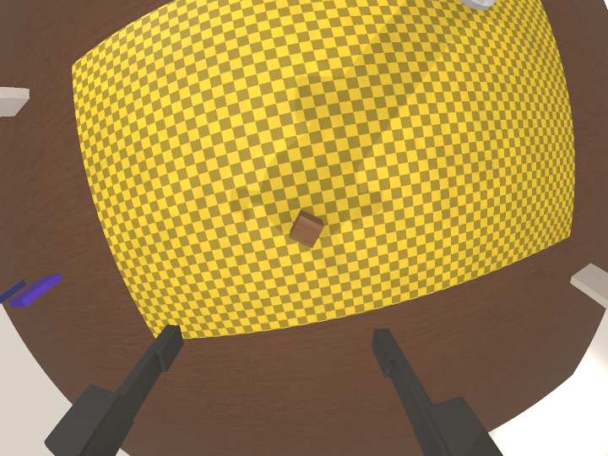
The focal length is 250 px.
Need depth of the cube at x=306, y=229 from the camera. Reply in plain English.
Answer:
Depth: 27.7 cm.
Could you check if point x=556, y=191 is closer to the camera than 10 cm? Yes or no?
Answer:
no
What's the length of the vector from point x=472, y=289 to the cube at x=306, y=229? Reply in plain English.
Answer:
Close to 167.0 cm.
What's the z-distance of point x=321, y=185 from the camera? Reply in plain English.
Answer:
Somewhere near 29.2 cm.
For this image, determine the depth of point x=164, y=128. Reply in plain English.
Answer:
Roughly 26.5 cm.
